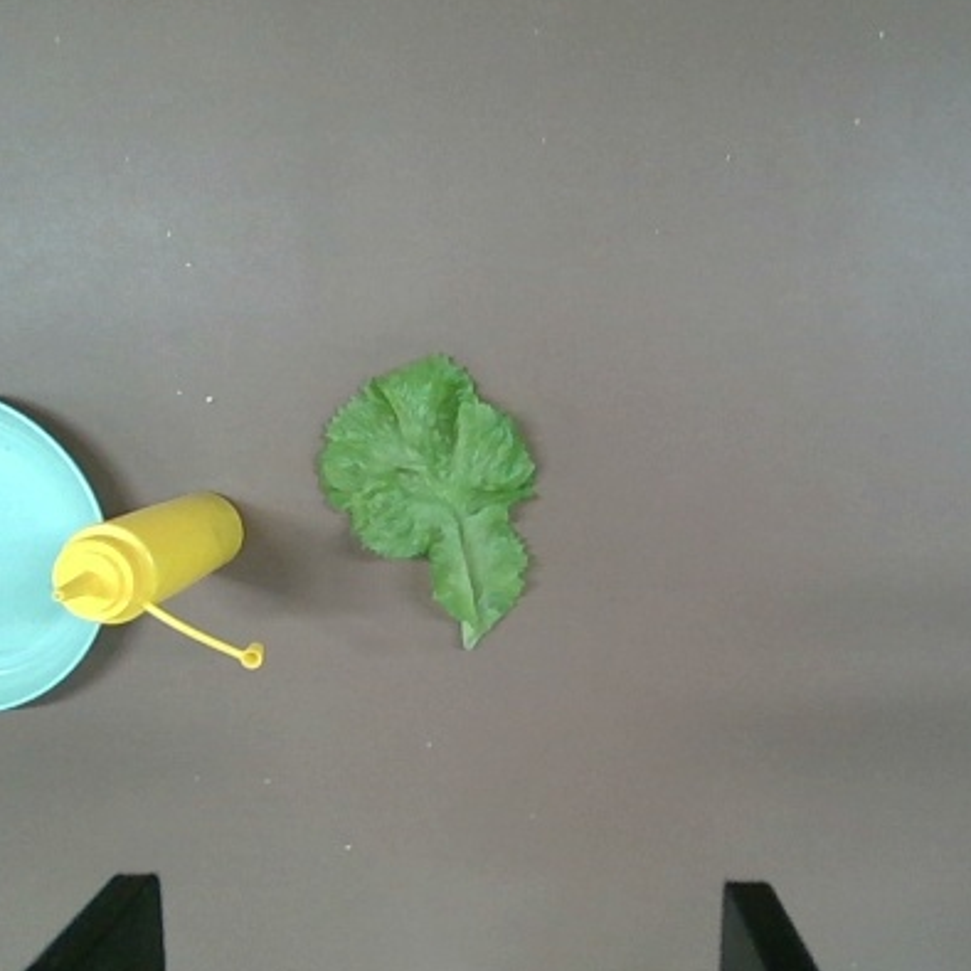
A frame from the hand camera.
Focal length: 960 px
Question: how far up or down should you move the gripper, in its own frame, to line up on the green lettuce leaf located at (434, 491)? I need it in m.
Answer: Move the gripper 0.051 m up.

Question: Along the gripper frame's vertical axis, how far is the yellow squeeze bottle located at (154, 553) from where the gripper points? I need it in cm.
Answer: The gripper should go 2.8 cm up.

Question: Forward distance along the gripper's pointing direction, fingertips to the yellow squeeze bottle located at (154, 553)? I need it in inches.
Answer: Approximately 11.4 in.

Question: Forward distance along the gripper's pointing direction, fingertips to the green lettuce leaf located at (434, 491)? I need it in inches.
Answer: Approximately 15.8 in.

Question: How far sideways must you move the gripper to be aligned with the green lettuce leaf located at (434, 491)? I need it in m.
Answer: Maybe 0.031 m left.

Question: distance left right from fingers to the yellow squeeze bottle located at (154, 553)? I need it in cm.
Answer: Approximately 15.5 cm left.

